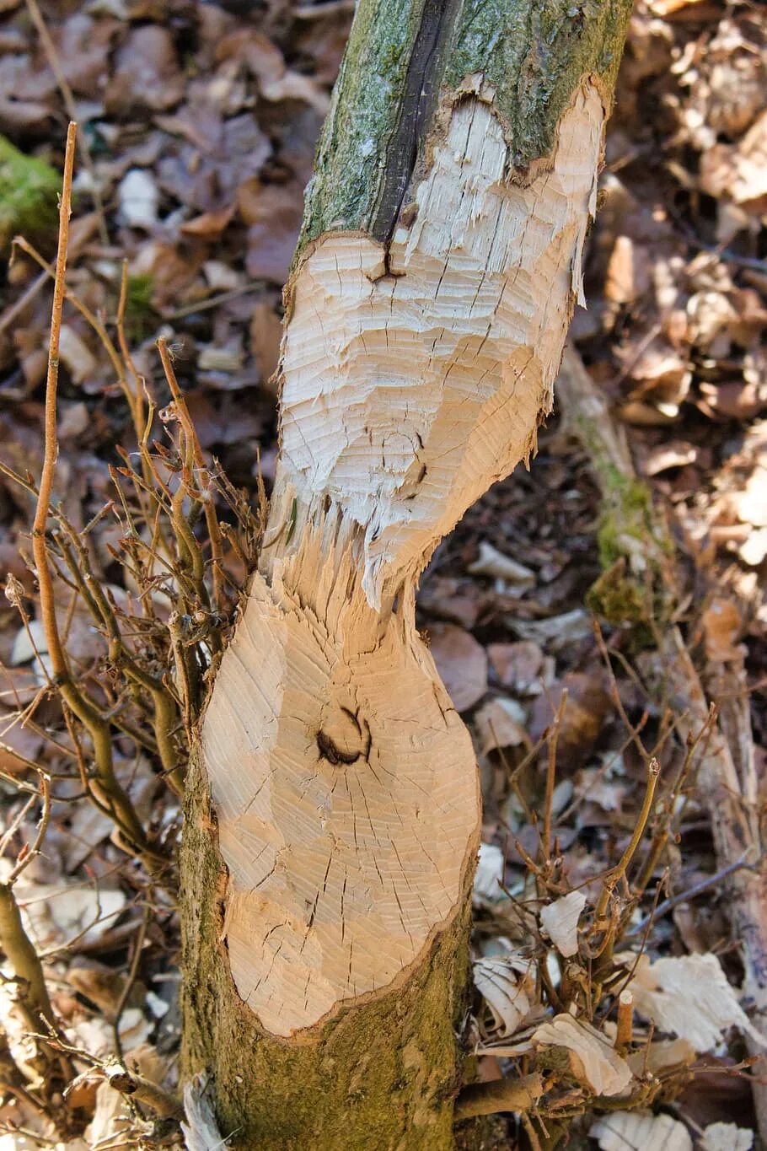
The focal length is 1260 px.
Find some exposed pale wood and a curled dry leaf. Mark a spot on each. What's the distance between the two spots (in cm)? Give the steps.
Exposed pale wood: pixel (354, 545), depth: about 55.3 cm
Curled dry leaf: pixel (587, 1055), depth: about 60.2 cm
Gap in the image plane: about 26.5 cm
Depth gap = 60.2 - 55.3 = 4.9 cm
Total distance = sqrt(gap in the image plane^2 + depth gap^2) = sqrt(26.5^2 + 4.9^2) = 26.9 cm
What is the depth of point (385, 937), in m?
0.559
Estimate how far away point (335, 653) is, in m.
0.570
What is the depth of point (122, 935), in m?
0.823
